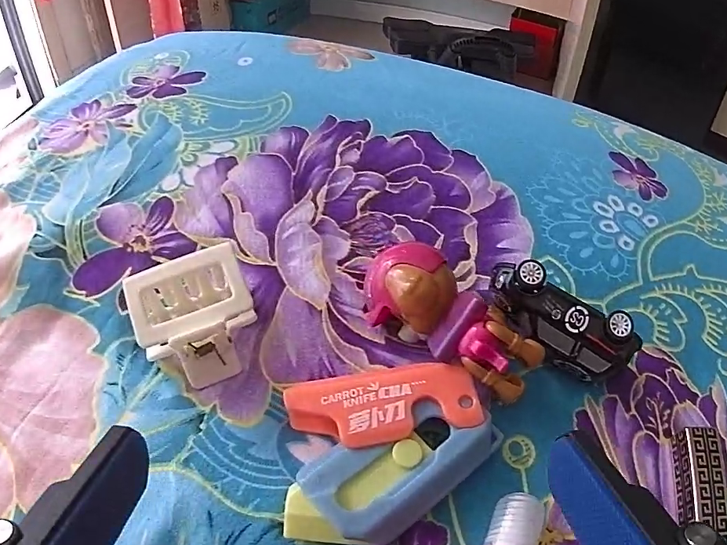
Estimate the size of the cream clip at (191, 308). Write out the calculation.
Physical span ≈ 5.4 cm
Opposite edges: (174, 260), (218, 382)
Span in pixels = √((218 − 174)² + (382 − 260)²) = 130 px
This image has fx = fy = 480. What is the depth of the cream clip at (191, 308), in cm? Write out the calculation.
Distance from the camera = focal length × physical span ÷ span in pixels = 480 × 5.4 ÷ 130 = 19.9 cm
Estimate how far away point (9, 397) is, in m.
0.178
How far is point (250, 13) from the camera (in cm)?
125.6
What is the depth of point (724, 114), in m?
0.897
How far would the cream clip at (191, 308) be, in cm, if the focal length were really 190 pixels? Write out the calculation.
Distance from the camera = focal length × physical span ÷ span in pixels = 190 × 5.4 ÷ 130 = 7.9 cm
